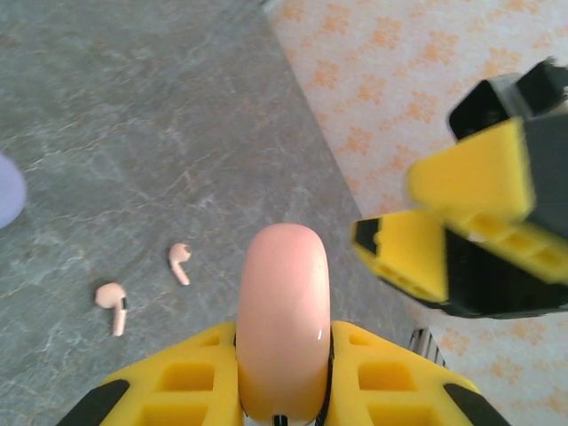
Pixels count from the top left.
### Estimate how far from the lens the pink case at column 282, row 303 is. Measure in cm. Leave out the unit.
6.8

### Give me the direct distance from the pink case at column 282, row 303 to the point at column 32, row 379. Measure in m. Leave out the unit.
0.183

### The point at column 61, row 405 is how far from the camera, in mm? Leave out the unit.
184

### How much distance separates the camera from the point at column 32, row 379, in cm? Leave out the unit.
17.9

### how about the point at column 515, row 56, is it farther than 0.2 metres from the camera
Yes.

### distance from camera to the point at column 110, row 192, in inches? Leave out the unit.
10.0

